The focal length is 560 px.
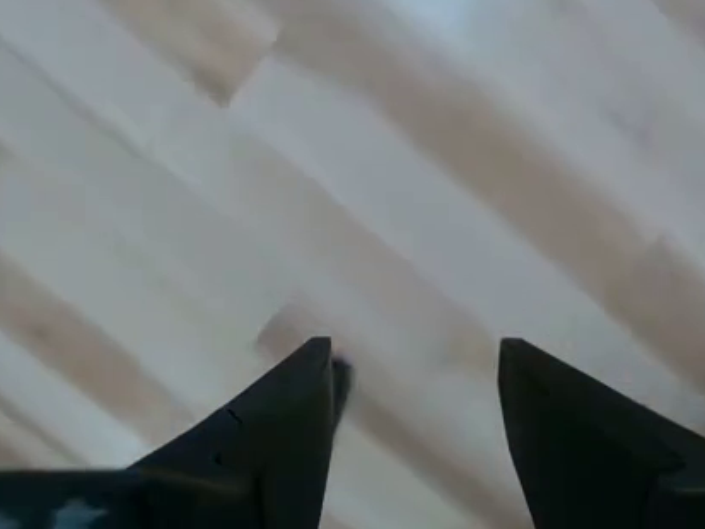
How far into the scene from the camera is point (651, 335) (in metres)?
0.26

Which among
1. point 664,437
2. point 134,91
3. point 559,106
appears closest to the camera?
point 664,437

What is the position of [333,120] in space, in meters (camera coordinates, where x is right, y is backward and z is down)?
(-0.008, -0.256, -0.066)

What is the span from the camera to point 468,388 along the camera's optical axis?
0.916 ft

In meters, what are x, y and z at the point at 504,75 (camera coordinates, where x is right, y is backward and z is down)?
(0.067, -0.242, -0.083)

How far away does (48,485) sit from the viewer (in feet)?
0.12

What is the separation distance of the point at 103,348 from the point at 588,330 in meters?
0.25

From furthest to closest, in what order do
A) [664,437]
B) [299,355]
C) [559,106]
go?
[559,106], [299,355], [664,437]

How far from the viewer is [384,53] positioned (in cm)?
24.6

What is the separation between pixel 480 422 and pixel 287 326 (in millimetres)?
111

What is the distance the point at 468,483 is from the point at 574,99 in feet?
0.66

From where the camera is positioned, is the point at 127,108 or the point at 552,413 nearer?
the point at 552,413

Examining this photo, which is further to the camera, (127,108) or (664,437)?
(127,108)

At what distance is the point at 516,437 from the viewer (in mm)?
95

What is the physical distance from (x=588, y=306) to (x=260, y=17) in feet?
0.66

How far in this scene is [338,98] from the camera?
0.830 feet

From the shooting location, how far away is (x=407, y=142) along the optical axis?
254mm

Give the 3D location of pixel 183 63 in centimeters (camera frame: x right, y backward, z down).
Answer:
(-7.8, -25.8, -9.3)

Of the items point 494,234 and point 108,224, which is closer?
point 494,234

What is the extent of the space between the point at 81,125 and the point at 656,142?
26.8cm

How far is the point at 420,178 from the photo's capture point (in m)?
0.26

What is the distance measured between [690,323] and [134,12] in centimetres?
29.7

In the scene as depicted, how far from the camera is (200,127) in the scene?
0.26m
